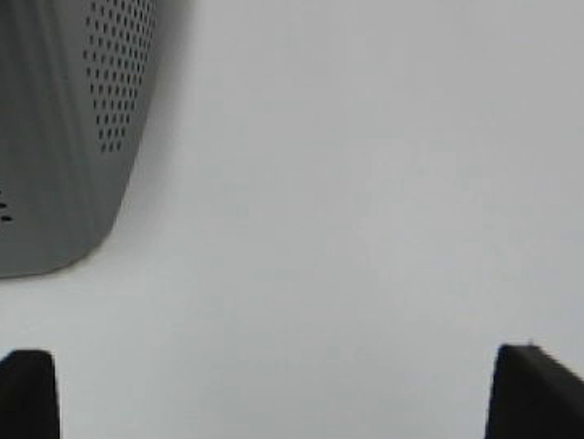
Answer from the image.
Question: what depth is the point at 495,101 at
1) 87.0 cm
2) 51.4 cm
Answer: 2) 51.4 cm

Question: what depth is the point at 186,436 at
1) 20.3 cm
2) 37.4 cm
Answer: 2) 37.4 cm

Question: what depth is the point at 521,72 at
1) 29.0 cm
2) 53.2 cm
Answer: 2) 53.2 cm

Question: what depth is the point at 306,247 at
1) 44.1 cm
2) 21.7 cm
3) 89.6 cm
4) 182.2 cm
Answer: 1) 44.1 cm

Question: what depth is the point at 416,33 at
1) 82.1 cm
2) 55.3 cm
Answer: 2) 55.3 cm

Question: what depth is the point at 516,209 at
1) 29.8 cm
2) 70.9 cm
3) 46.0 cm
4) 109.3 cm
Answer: 3) 46.0 cm

